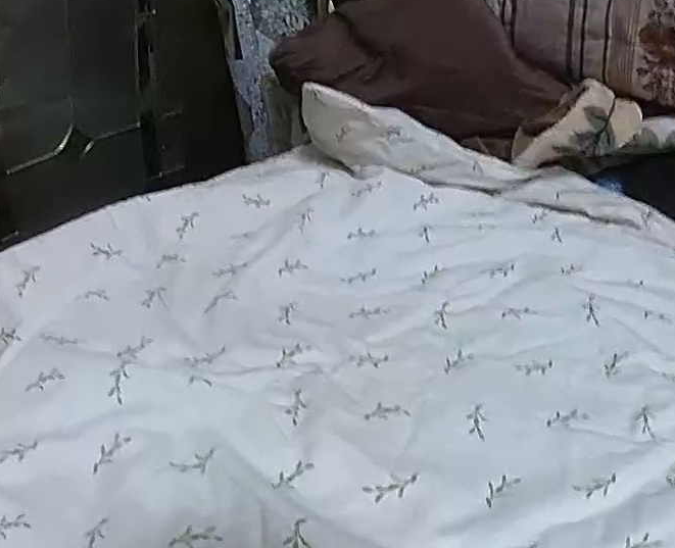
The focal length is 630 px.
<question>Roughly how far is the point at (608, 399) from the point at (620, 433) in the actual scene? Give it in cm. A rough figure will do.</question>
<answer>A straight line from the point at (608, 399) to the point at (620, 433) would be 3 centimetres long.</answer>
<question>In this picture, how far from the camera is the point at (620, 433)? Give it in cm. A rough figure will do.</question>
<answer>The range from the camera to the point at (620, 433) is 33 centimetres.</answer>
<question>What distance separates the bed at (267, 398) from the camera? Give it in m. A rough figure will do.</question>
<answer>Relative to the camera, the bed at (267, 398) sits at a depth of 0.35 metres.</answer>
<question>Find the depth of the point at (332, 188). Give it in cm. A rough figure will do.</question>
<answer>Relative to the camera, the point at (332, 188) sits at a depth of 57 centimetres.</answer>
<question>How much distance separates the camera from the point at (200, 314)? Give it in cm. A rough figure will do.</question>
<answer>The point at (200, 314) sits 42 centimetres from the camera.</answer>
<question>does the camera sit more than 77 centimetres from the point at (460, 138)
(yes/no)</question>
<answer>No</answer>
